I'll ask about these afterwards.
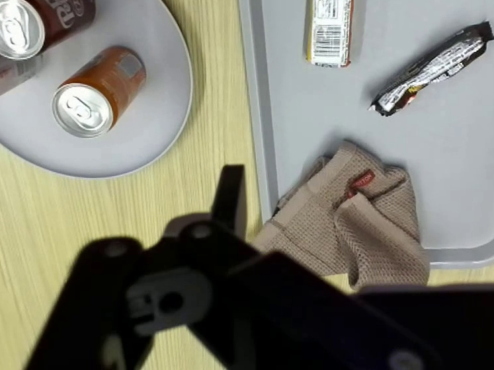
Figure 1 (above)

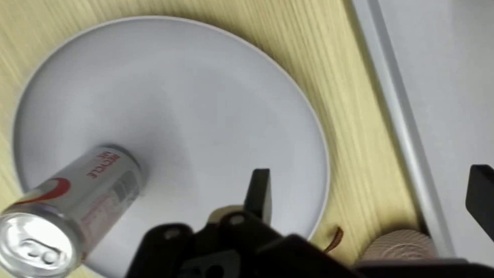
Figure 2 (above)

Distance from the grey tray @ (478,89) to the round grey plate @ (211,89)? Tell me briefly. Roughly 0.224 metres in a straight line.
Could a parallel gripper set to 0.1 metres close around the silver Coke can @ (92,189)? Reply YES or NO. YES
